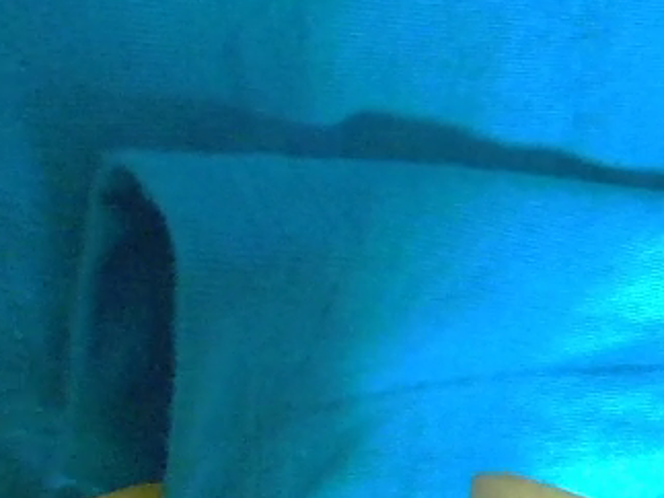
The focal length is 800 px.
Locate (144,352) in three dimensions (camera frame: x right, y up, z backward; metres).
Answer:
(-0.022, -0.012, -0.094)

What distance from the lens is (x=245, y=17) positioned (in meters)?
0.096

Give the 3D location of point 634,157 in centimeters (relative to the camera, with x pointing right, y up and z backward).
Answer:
(5.1, 1.5, -13.5)

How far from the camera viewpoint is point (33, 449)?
91 millimetres

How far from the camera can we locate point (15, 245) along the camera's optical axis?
87mm

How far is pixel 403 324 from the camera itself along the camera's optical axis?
11.0 cm

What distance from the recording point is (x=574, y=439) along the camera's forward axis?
0.442 ft

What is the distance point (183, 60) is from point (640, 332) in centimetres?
8.9

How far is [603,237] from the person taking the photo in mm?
125

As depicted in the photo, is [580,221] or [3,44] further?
[580,221]

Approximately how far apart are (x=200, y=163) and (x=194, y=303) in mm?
17

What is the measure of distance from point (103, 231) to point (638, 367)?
0.313ft

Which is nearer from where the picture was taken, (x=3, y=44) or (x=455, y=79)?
(x=3, y=44)

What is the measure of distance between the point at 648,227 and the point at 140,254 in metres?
0.083

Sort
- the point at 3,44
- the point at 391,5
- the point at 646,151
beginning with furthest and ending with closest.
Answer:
the point at 646,151
the point at 391,5
the point at 3,44

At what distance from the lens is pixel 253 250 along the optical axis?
0.312ft

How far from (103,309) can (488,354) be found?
5.8 centimetres

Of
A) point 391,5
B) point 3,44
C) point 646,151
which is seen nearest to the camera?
point 3,44

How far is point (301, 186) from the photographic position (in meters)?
0.100

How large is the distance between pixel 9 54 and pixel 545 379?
0.092 metres

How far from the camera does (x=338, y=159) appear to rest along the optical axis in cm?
10.6

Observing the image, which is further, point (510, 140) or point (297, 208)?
point (510, 140)

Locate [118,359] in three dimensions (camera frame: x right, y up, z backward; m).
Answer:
(-0.025, -0.013, -0.093)
